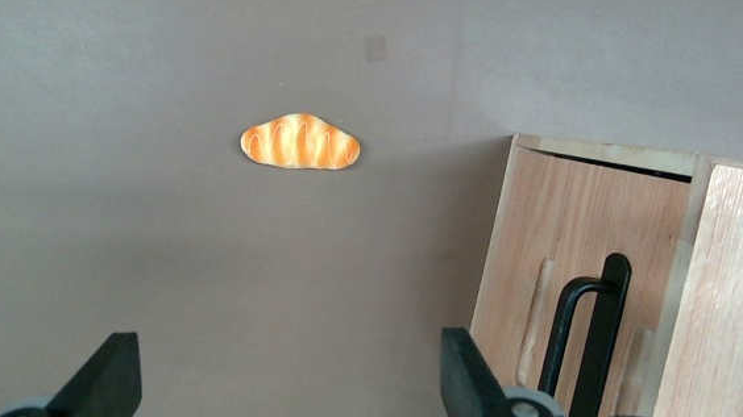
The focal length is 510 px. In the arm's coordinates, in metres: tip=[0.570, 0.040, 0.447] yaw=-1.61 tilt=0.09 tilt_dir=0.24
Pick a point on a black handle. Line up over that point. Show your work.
Black handle: at (602, 340)
Going straight down, the gripper lands at: (322, 167)
Offset right in the picture ≈ 0.197 m
Offset up in the picture ≈ -0.094 m
Picture right, in the arm's axes = (cos(yaw), sin(yaw)) = (cos(-1.61), sin(-1.61)) = (-0.039, -0.999)
Picture up, in the arm's axes = (-sin(yaw), cos(yaw)) = (0.999, -0.039)
Move = offset right * picture right + offset up * picture up = 0.197 * (-0.039, -0.999) + (-0.094) * (0.999, -0.039) = (-0.102, -0.193) m
Goal = tip + move = (0.570, 0.040) + (-0.102, -0.193) = (0.468, -0.153) m
Distance to move = sqrt((-0.102)^2 + (-0.193)^2) = 0.218 m
Lined up to begin with (within 0.02 m)? 0.218 >= 0.02, so no
